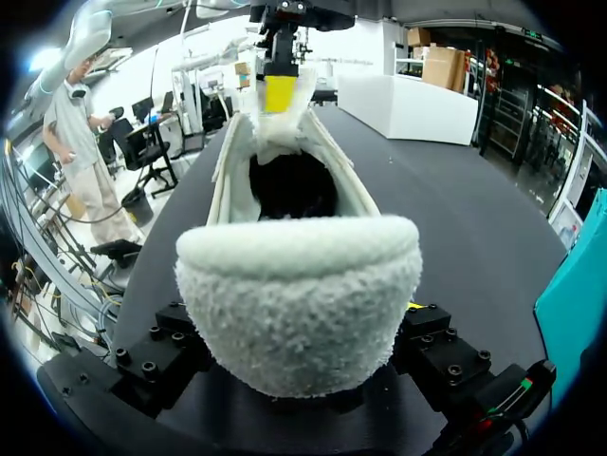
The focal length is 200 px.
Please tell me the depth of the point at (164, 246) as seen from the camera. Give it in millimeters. 180
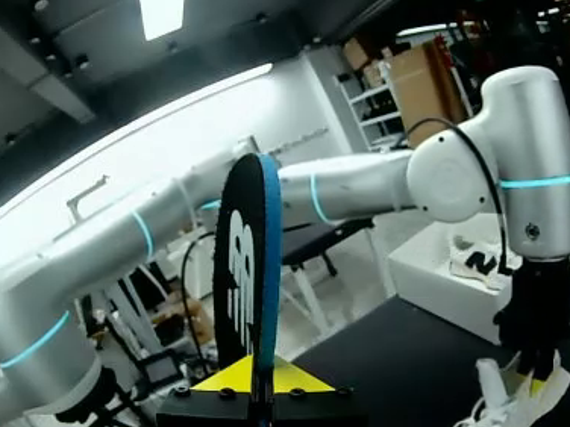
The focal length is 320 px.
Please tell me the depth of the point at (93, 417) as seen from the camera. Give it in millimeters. 1881
